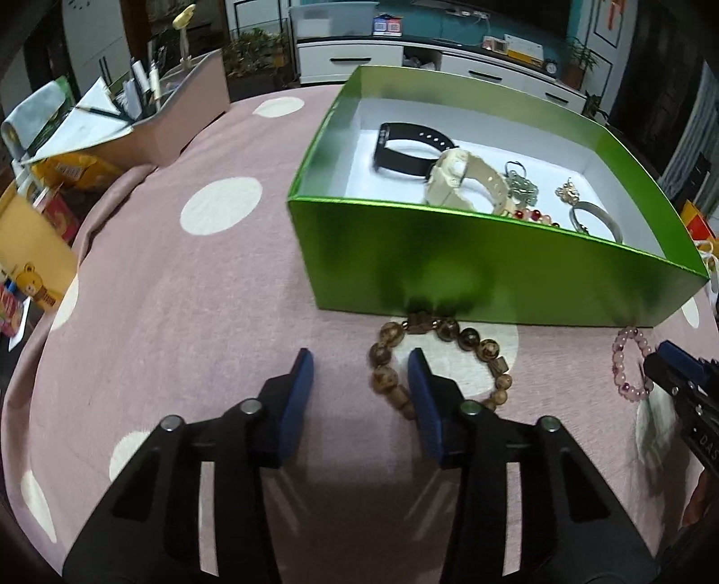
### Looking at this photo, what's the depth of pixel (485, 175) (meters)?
0.183 meters.

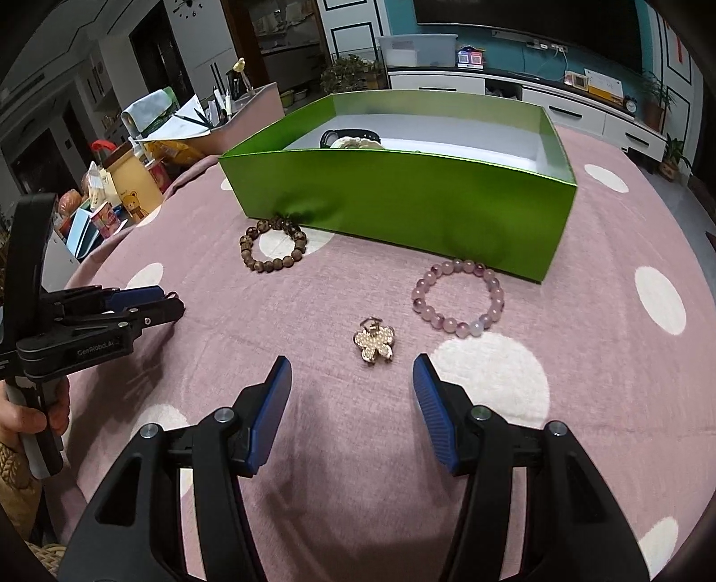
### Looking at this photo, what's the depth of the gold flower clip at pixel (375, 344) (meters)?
0.138 meters.

